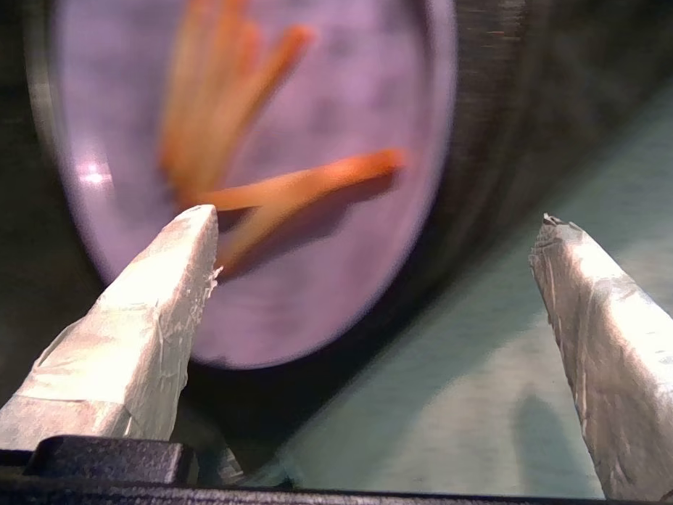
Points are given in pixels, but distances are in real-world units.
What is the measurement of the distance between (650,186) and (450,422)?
0.444 ft

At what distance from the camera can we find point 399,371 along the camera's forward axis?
24.2cm

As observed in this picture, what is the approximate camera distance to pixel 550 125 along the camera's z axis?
5.50 inches

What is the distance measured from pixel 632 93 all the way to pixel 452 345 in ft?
0.435

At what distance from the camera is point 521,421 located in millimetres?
208

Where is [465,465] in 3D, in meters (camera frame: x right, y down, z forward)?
(0.062, 0.103, 0.225)

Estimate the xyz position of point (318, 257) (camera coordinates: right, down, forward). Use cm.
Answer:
(-0.7, 0.2, 18.1)

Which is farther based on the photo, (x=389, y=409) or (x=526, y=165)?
(x=389, y=409)

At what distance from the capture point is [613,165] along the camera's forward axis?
178mm

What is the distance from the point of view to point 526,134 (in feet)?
0.470

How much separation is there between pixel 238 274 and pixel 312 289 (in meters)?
0.039

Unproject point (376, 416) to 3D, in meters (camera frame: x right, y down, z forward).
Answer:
(0.021, 0.089, 0.251)

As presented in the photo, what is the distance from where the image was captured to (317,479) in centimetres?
27.3

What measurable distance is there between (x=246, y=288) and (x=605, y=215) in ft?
0.486

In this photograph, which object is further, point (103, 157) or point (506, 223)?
point (103, 157)

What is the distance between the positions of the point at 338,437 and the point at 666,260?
184mm

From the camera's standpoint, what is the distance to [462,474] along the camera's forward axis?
226 millimetres

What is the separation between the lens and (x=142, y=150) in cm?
22.9

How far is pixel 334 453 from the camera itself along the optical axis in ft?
0.873
